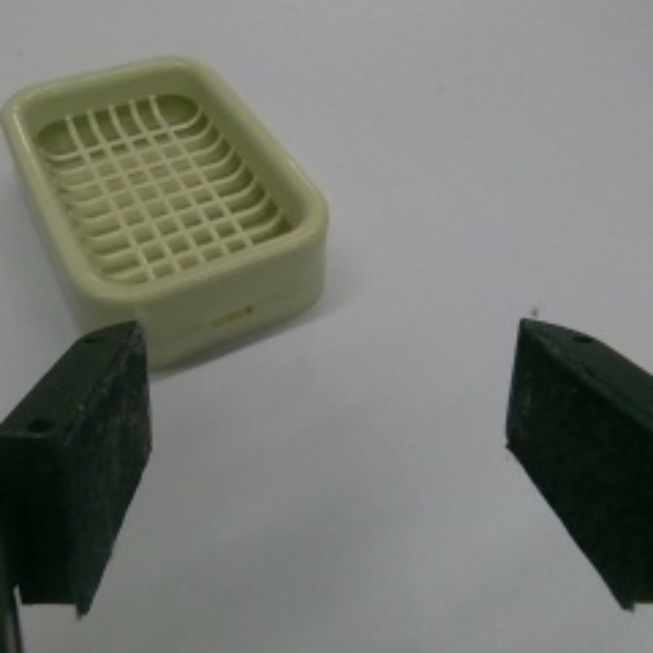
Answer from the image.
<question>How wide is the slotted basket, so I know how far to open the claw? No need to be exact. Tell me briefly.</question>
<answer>Looks like 0.08 metres.</answer>
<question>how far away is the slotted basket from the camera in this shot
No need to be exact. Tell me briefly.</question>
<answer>Estimated at 0.22 metres.</answer>
